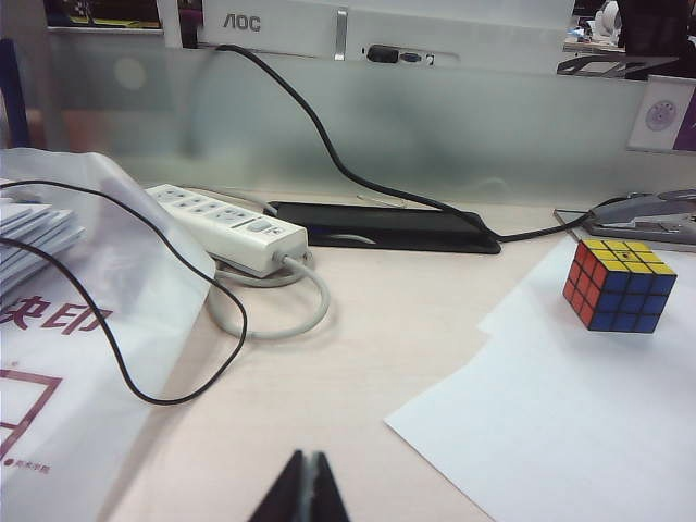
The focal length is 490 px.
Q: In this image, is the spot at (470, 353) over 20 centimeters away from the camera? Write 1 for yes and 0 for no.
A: 1
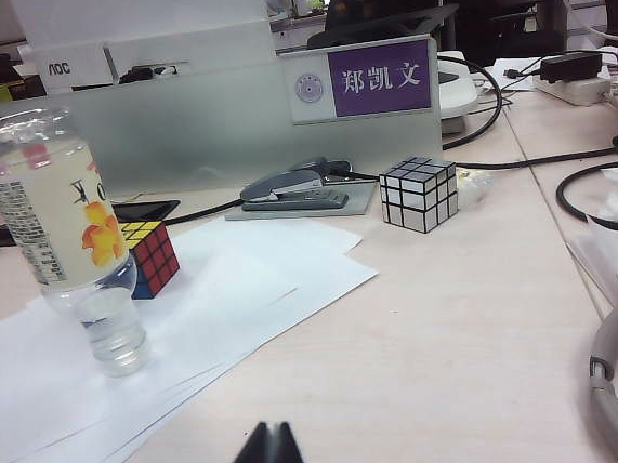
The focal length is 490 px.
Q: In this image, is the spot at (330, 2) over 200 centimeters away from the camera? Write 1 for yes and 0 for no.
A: 1
